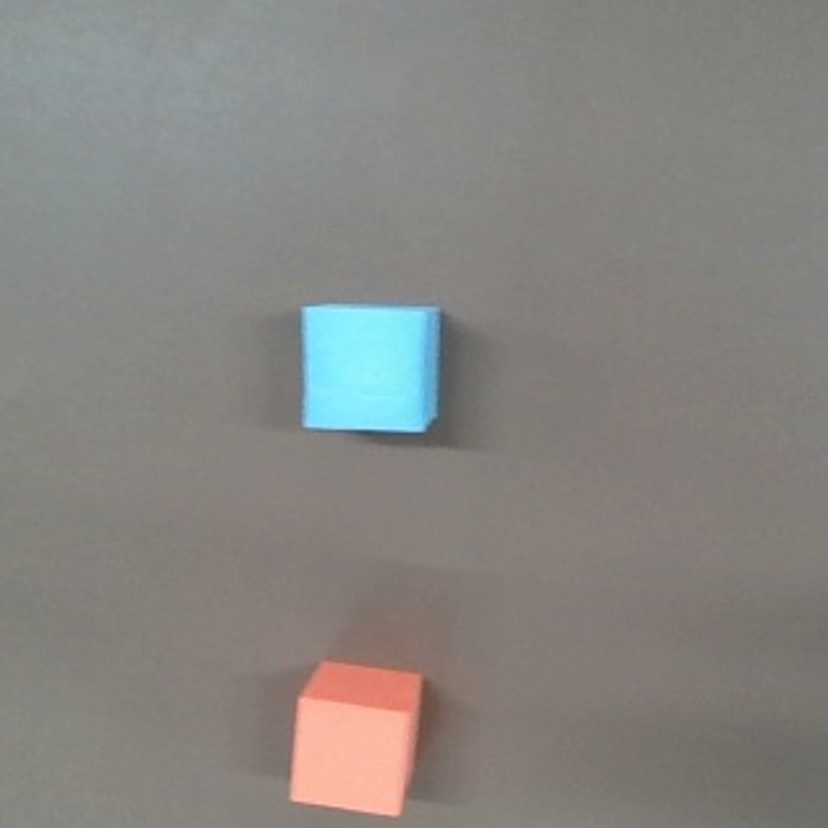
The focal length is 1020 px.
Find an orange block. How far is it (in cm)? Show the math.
Pixel: (357, 737)
Endpoints: (345, 811), (364, 666)
Size in the image = √((364 - 345)² + (811 - 666)²) = 146 px
Real size ≈ 8.3 cm
Depth = focal length × real size / size in the image = 1020 × 8.3 / 146 = 58.0 cm
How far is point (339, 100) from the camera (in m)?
0.533
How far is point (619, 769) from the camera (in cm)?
60.7
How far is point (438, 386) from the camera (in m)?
0.563
